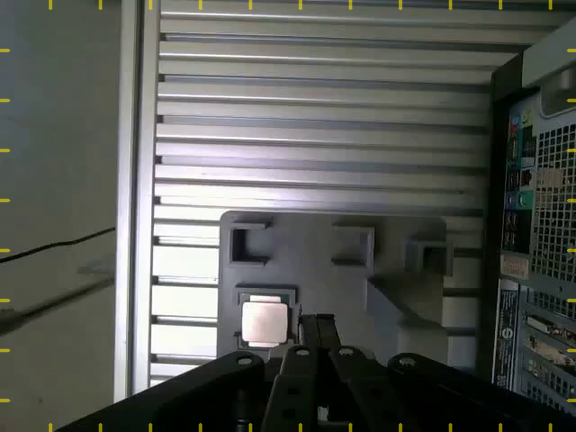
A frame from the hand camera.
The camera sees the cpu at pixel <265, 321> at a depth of 331 millimeters.
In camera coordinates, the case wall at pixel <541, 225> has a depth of 275 millimeters.
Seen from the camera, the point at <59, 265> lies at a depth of 1215 millimeters.
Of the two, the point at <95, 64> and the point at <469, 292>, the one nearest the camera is the point at <469, 292>.
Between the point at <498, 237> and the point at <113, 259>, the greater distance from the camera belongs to the point at <113, 259>.
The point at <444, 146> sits 343 millimeters from the camera.
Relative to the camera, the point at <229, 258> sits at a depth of 307 millimeters.
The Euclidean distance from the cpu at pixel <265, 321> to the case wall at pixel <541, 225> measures 244 millimeters.
